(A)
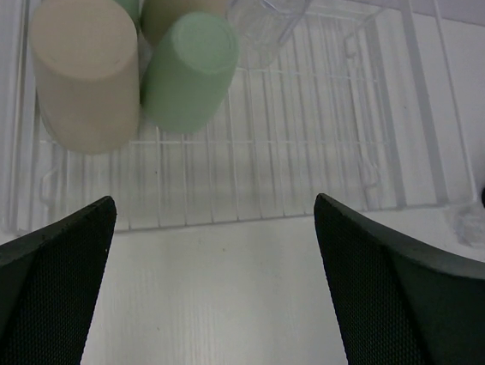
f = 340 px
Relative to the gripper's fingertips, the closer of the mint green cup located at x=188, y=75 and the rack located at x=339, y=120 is the mint green cup.
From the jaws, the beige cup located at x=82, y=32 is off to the left as seen in the photo.
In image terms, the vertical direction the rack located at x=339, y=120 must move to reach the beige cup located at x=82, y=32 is up.
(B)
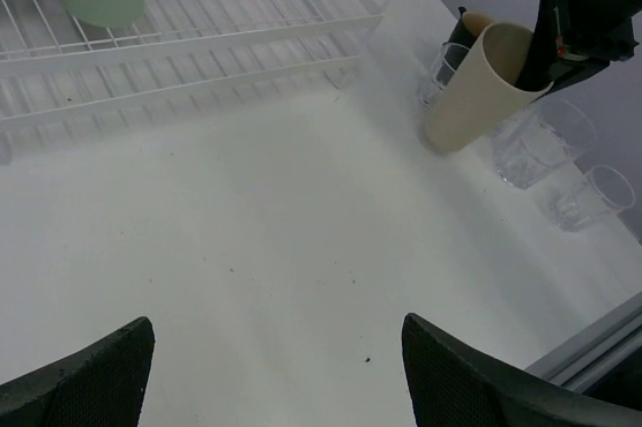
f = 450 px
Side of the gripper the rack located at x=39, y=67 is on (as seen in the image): left
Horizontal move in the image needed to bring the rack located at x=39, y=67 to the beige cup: right.
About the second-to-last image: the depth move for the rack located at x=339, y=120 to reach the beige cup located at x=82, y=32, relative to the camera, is closer
